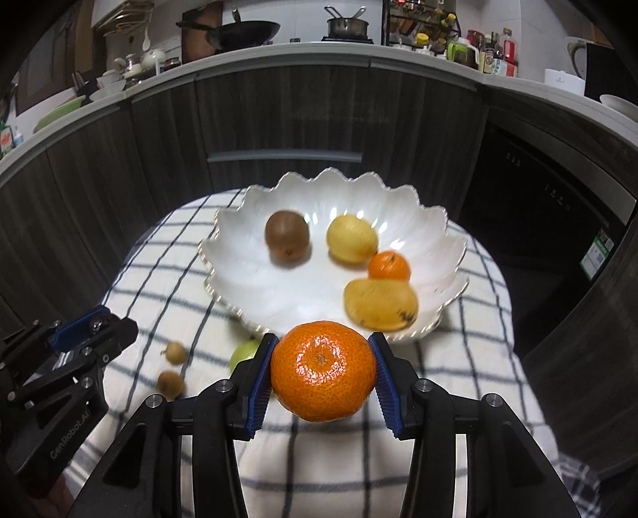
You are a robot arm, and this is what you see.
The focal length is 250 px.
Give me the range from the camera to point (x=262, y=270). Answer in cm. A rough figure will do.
Approximately 29 centimeters.
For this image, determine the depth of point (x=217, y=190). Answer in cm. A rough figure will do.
Approximately 91 centimeters.
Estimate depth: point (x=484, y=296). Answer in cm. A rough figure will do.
Approximately 27 centimeters.
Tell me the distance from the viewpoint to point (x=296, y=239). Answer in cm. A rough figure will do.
Approximately 27 centimeters.
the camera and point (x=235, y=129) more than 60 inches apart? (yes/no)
No.
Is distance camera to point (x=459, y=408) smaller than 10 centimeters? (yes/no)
Yes.
